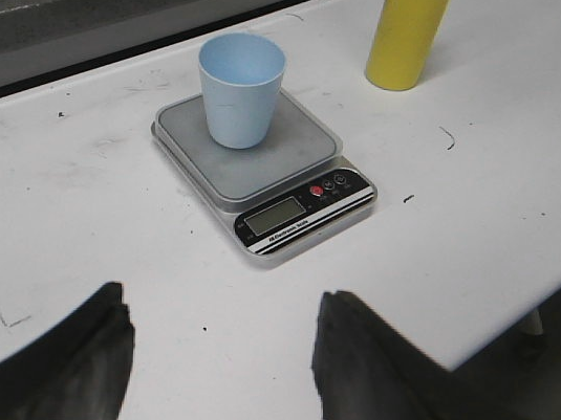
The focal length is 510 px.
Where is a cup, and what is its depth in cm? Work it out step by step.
Pixel: (243, 65)
Endpoints: (242, 32), (242, 148)
Apparent size = 148 - 32 = 116 px
True size ~ 10.1 cm
Distance = focal length * true size / apparent size = 510 * 10.1 / 116 = 44.4 cm
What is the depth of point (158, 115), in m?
0.506
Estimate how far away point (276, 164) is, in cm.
46.8
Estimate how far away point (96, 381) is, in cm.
9.4
